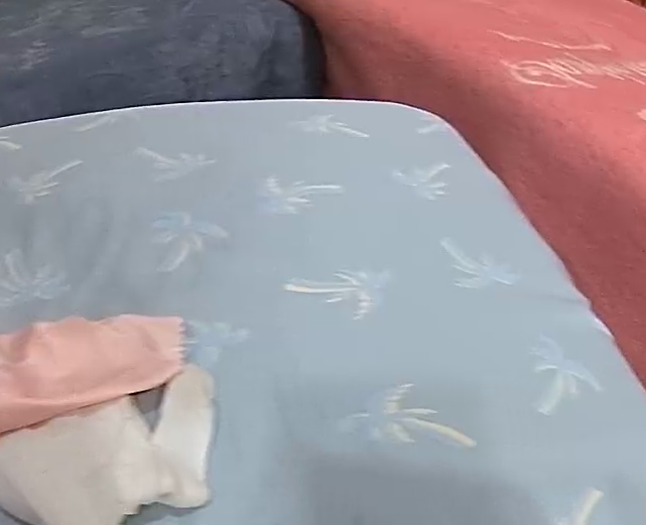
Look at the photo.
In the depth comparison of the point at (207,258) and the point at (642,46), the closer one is the point at (207,258).
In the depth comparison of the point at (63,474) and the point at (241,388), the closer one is the point at (63,474).
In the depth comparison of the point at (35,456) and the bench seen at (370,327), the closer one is the point at (35,456).
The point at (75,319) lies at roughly 11 inches from the camera.
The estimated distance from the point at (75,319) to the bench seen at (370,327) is 6 inches.
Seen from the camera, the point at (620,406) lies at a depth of 11 inches.
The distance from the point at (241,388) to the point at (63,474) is 4 inches.
